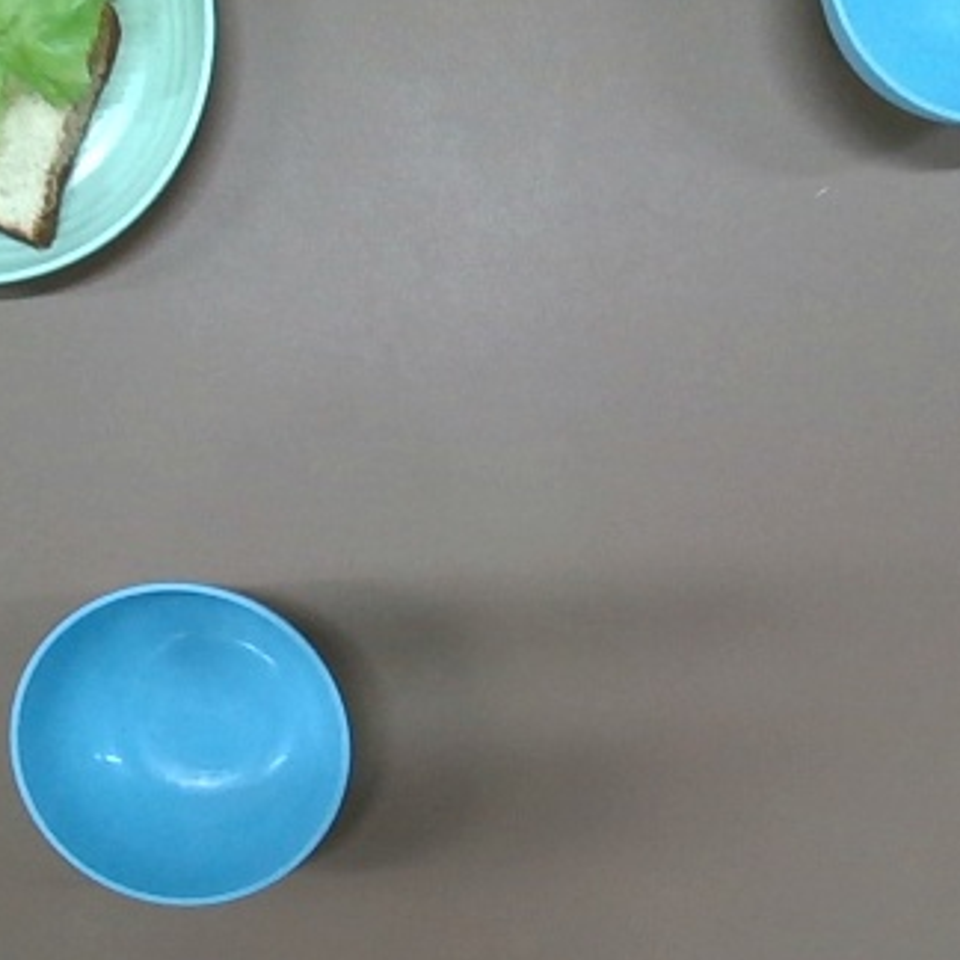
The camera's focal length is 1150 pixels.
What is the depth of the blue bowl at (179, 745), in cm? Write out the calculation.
Real size ≈ 13.5 cm
Edges: (10, 745), (351, 745)
Size in the image = 351 - 10 = 341 px
Depth = focal length · real size / size in the image = 1150 · 13.5 / 341 = 45.5 cm
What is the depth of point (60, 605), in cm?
50.1
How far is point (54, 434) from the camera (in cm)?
48.6
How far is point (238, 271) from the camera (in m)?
0.48
